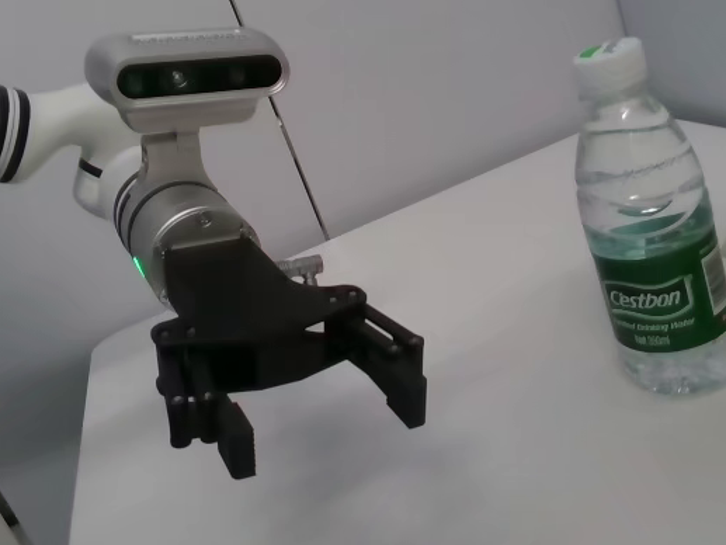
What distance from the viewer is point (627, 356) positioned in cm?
45.5

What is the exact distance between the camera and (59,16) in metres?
0.736

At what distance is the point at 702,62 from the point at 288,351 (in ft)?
1.930

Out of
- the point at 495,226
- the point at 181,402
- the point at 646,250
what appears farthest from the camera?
the point at 495,226

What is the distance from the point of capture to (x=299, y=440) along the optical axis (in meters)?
0.533

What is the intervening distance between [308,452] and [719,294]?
0.247 metres

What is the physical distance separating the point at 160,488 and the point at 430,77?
0.492m

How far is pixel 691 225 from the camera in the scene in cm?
40.9

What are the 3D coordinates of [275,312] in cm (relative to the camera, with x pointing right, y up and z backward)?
(-3.5, -1.6, -33.8)

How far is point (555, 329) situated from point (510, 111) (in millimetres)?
389

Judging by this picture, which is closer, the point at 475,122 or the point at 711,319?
the point at 711,319

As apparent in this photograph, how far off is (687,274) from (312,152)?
1.598 feet

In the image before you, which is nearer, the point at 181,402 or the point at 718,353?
the point at 181,402

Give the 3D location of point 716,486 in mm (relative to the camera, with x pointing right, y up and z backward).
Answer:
(155, -94, -383)

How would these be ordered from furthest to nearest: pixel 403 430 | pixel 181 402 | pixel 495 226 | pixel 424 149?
pixel 424 149 > pixel 495 226 > pixel 403 430 > pixel 181 402

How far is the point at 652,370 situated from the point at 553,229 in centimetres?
26.5

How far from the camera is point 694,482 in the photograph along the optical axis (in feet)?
1.280

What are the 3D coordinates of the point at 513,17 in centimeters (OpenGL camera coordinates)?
(15.0, 25.5, -85.0)

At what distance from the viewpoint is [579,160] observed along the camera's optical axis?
427mm

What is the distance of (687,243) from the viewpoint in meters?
0.410

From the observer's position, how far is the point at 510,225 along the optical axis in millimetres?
734

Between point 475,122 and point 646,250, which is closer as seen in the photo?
point 646,250

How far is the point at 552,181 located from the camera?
0.796 metres
